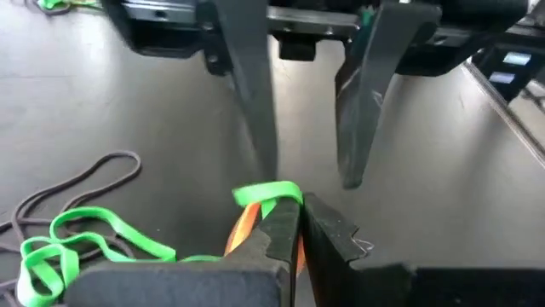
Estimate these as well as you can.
Input: Give me the range from the camera to the spot at pixel column 9, row 141. No need to be exact.
Output: The distance between the lens and the spot at pixel column 9, row 141 is 207 mm.
Input: Guess how far the spot at pixel column 117, row 34 is from the lens. No need to be exact.
Output: From where the picture was taken, the spot at pixel column 117, row 34 is about 338 mm away.
Input: How far away does the spot at pixel column 166, row 132 sit from the point where this was shot? No need to be exact.
Output: The spot at pixel column 166, row 132 is at a depth of 234 mm.
Input: For the log: distance between the spot at pixel column 166, row 132 and the spot at pixel column 203, row 217? No need to be exact.
Output: The spot at pixel column 203, row 217 lies at a distance from the spot at pixel column 166, row 132 of about 90 mm.
Input: With the spot at pixel column 203, row 217 as zero, what's the depth of the spot at pixel column 479, row 134? No need to be exact.
Output: The depth gap between the spot at pixel column 203, row 217 and the farther spot at pixel column 479, row 134 is 107 mm.
Input: Work out whether the spot at pixel column 217, row 71 or the spot at pixel column 309, row 168 is the more distant one.
Output: Comparing the spot at pixel column 309, row 168 and the spot at pixel column 217, row 71, the more distant object is the spot at pixel column 309, row 168.
Input: From the spot at pixel column 217, row 71, how far is the spot at pixel column 309, row 168? No need to be exact.
Output: Measured in 3D, the distance from the spot at pixel column 217, row 71 to the spot at pixel column 309, row 168 is 113 mm.
